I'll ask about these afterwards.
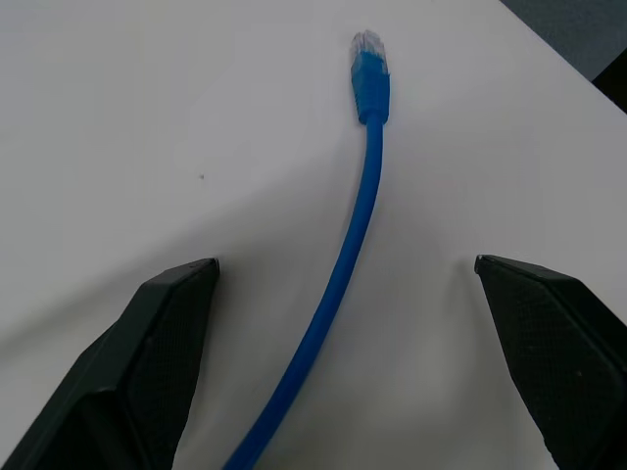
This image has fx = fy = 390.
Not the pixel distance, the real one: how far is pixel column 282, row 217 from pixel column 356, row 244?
around 2.3 cm
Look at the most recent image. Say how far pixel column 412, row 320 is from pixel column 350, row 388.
around 2.4 cm
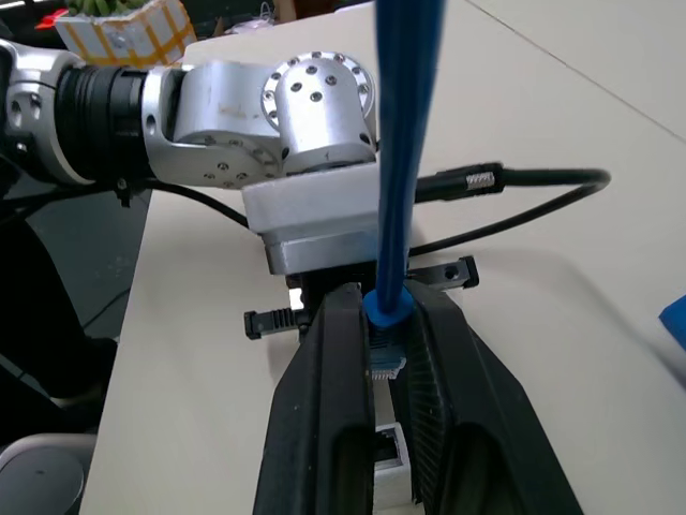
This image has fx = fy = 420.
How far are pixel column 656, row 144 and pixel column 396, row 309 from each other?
around 30.4 cm
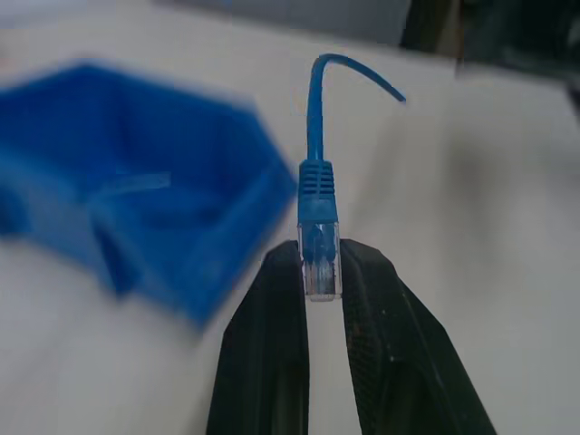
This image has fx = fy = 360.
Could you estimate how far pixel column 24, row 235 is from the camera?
around 21.6 cm
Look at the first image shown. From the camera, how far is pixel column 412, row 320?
around 10.1 cm
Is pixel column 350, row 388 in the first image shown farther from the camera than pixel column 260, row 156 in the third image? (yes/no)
no
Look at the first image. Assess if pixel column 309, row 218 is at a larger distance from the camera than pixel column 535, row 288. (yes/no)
yes
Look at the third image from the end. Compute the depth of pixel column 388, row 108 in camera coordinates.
around 11.9 cm
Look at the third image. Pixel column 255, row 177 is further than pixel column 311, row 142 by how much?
around 11.4 cm
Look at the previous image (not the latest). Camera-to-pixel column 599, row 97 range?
around 33.6 cm
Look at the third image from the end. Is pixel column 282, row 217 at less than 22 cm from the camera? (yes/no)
yes
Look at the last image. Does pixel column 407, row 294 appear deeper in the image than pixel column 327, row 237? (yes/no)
no
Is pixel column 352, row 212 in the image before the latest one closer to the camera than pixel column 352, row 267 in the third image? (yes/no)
no
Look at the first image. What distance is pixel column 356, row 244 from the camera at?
around 10.0 cm
